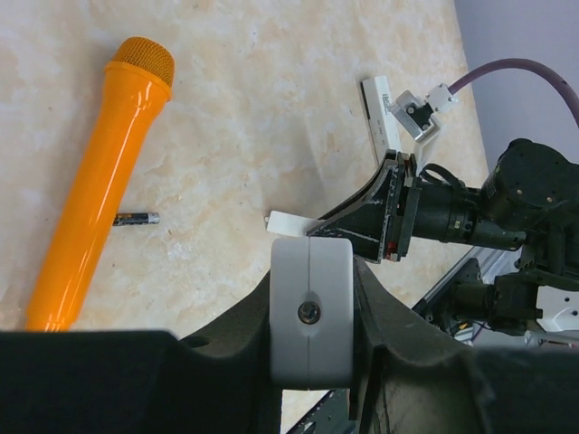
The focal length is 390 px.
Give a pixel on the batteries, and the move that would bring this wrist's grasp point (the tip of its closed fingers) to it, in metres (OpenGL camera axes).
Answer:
[136,218], offset (-0.135, 0.018, -0.175)

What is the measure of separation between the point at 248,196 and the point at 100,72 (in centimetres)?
16.5

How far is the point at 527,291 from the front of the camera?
0.527 meters

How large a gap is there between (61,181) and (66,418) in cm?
31.2

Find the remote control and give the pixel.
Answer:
[381,116]

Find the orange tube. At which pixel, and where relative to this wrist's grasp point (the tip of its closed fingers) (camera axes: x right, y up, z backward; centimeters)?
[99, 190], offset (-14.5, 3.8, -13.6)

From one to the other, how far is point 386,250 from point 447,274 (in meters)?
0.334

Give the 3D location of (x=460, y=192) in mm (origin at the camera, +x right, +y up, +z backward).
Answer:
(162, 23, -356)

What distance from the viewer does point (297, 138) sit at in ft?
1.463

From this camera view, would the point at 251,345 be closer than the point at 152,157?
Yes

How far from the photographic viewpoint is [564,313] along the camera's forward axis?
1.588ft

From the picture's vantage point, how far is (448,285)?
63.4 centimetres

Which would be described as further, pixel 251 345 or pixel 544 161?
pixel 544 161

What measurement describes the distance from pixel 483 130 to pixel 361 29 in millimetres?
419

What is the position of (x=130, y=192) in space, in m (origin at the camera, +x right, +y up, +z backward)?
(-0.129, 0.020, -0.331)

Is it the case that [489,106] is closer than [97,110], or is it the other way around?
[97,110]

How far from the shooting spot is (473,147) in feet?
2.395

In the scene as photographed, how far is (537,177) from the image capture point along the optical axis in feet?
0.927

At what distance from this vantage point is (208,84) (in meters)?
0.379

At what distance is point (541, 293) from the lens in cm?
51.3
